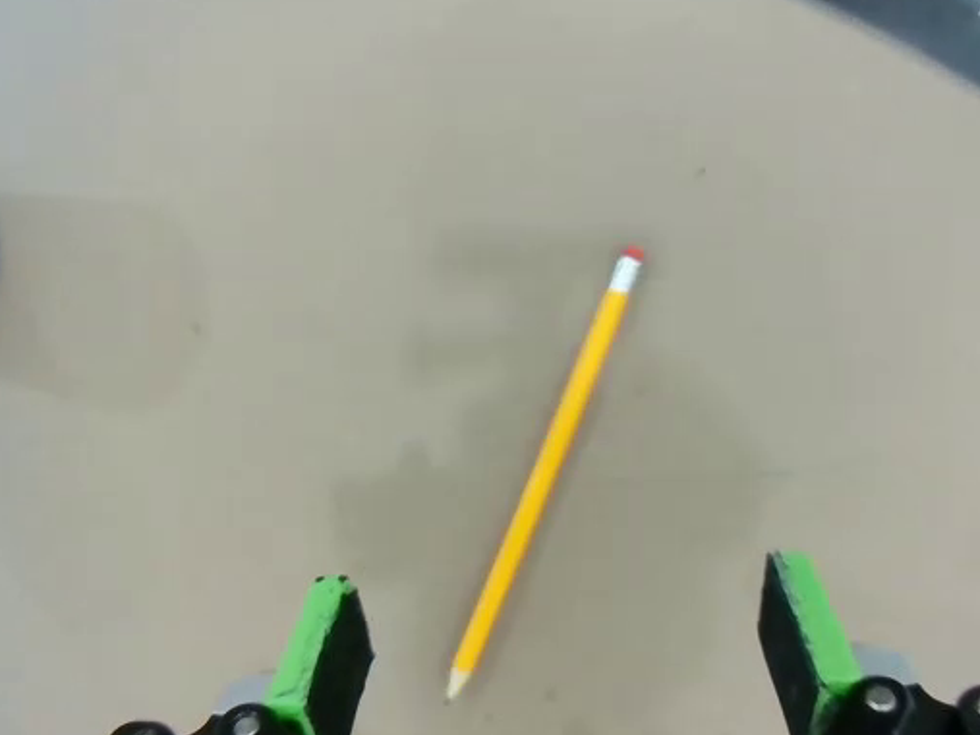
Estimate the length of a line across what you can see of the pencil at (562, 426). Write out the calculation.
True span ≈ 18.7 cm
Endpoints: (451, 698), (636, 247)
Span in pixels = sqrt((636 - 451)^2 + (698 - 247)^2) = 487 px
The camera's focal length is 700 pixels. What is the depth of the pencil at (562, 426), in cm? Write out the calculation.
Depth = focal length * true span / span in pixels = 700 * 18.7 / 487 = 26.9 cm
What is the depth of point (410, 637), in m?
0.259
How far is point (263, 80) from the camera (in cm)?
23.1
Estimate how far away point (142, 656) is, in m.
0.249
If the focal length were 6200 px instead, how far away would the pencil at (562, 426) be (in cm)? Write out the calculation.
Depth = focal length * true span / span in pixels = 6200 * 18.7 / 487 = 238.1 cm
